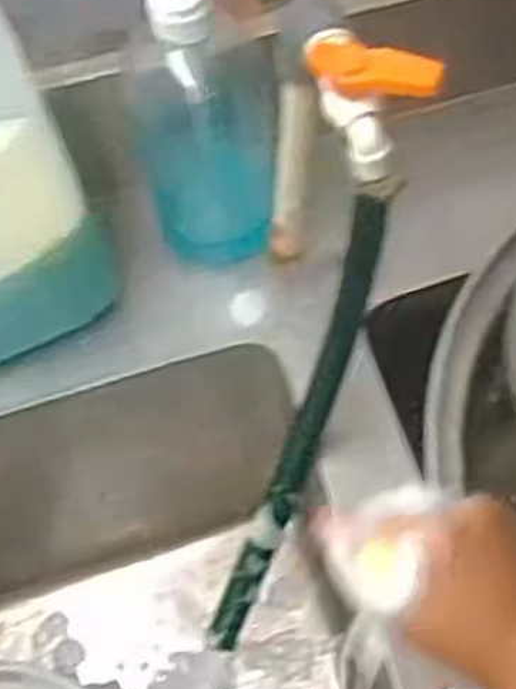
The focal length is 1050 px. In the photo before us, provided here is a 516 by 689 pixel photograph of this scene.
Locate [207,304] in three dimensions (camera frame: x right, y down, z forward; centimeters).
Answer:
(-3.5, -2.8, 75.8)

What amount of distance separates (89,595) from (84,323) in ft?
1.198

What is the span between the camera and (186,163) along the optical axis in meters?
0.731

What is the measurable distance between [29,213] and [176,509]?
1.007 feet

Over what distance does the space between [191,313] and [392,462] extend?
18.4 centimetres

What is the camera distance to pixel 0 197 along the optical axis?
641 mm

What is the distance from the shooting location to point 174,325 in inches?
29.86

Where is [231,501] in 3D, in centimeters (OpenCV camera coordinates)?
(-2.0, 12.7, 85.6)

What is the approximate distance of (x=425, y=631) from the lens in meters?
0.468

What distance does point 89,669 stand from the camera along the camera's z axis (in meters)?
0.939

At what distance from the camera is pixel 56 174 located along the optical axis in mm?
666

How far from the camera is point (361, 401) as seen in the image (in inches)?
27.61

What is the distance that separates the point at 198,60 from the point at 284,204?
4.31 inches

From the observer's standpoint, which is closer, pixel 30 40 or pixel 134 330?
pixel 134 330

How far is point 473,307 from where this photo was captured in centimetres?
66.9

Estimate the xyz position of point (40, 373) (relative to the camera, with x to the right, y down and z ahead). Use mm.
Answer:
(-149, 20, 752)

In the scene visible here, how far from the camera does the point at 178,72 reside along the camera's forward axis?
0.660 metres

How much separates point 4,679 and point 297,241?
0.426 m

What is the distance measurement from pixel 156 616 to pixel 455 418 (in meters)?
0.444
